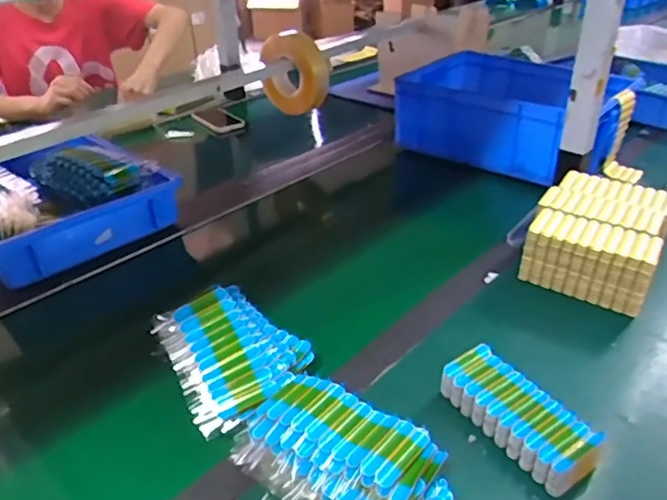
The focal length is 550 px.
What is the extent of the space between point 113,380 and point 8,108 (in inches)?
32.16

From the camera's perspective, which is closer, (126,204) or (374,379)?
(374,379)

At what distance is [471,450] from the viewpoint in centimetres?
54.1

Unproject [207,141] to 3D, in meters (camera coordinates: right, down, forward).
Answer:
(-0.340, -0.294, 1.519)

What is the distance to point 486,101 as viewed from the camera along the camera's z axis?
1.037 meters

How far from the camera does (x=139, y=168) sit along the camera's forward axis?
3.025ft

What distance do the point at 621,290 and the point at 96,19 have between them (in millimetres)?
1553

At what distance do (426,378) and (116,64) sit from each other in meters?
1.523

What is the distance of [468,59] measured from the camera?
4.383 ft

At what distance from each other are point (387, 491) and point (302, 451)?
3.05 inches

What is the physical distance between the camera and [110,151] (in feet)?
3.227

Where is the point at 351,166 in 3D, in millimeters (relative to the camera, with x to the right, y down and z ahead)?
(42, -193, 1284)

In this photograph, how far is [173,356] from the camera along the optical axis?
23.50 inches

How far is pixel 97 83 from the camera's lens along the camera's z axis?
175.3cm

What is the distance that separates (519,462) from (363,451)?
170 millimetres

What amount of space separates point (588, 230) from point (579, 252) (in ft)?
0.234

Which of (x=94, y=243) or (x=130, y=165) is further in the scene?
(x=130, y=165)

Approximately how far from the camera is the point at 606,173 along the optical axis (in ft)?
3.588

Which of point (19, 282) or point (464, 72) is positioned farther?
point (464, 72)

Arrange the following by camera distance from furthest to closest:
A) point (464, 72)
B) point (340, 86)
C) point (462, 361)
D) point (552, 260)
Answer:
point (340, 86) > point (464, 72) > point (552, 260) > point (462, 361)

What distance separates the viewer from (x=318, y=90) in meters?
1.117

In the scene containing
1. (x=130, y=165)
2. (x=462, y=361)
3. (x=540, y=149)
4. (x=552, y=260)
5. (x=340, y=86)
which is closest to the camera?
(x=462, y=361)

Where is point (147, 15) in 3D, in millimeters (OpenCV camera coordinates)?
(-531, -672, 1609)
